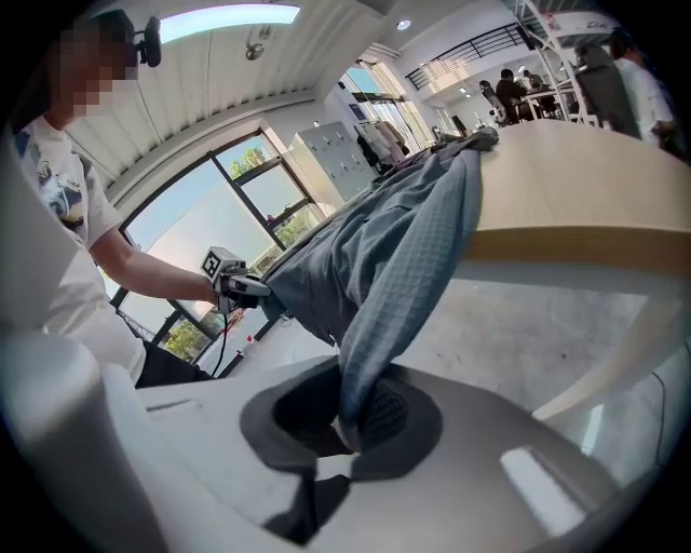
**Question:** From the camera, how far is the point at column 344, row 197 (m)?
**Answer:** approx. 2.18 m

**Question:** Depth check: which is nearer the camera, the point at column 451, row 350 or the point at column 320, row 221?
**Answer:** the point at column 451, row 350

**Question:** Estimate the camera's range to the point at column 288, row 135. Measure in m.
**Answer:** approx. 2.02 m

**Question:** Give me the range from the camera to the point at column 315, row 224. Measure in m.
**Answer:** approx. 2.83 m

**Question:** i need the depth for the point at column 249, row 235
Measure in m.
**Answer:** approx. 2.18 m

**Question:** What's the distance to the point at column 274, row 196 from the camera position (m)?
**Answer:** approx. 2.32 m

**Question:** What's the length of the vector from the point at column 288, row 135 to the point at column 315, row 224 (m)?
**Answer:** approx. 1.56 m

